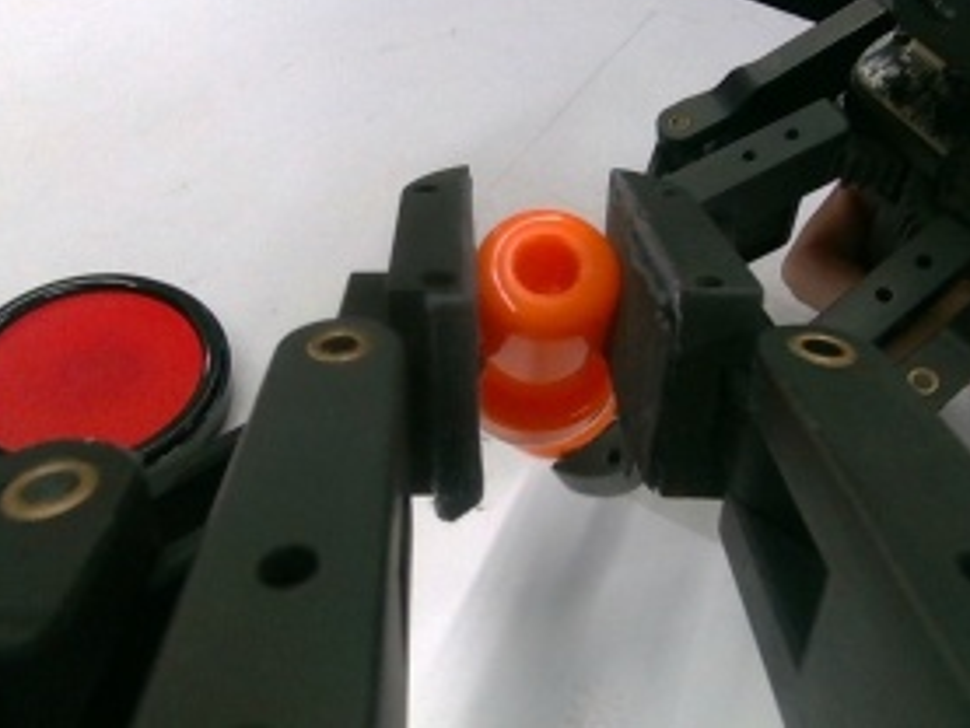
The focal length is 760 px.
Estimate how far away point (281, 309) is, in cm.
23.5
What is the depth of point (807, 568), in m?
0.073
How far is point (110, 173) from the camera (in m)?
0.262
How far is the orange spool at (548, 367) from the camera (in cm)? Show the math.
Real size ≈ 3.5 cm
Opposite edges: (548, 211), (548, 456)
Size in pixels = 456 - 211 = 245 px
Distance from the camera = focal length × real size / size in pixels = 760 × 3.5 / 245 = 10.9 cm
